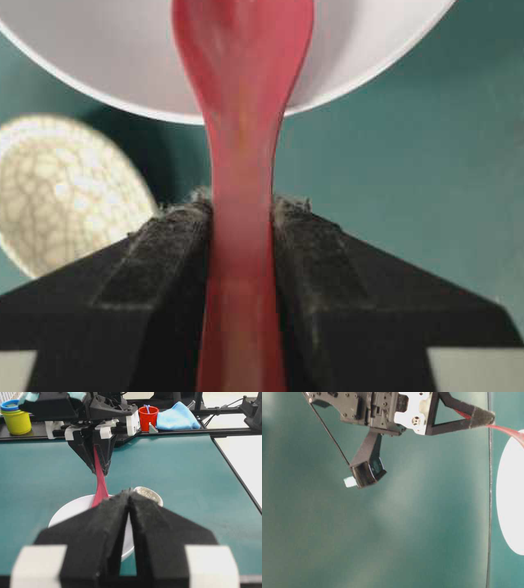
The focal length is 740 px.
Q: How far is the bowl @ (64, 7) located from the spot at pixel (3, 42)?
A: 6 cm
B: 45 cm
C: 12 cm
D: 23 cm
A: A
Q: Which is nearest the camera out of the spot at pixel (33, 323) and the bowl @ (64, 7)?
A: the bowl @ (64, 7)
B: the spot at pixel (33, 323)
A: B
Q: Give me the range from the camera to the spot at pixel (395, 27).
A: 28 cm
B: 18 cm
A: B
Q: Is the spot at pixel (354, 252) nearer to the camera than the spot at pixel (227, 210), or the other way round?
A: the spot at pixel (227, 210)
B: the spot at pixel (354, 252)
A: B
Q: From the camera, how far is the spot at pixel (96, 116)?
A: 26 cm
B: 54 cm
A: A
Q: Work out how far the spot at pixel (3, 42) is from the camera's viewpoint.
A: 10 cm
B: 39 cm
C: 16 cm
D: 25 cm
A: D
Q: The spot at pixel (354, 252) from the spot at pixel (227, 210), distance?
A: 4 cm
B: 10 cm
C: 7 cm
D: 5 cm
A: D
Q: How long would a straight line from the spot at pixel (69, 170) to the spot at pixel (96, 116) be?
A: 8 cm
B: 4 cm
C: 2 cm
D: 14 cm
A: C
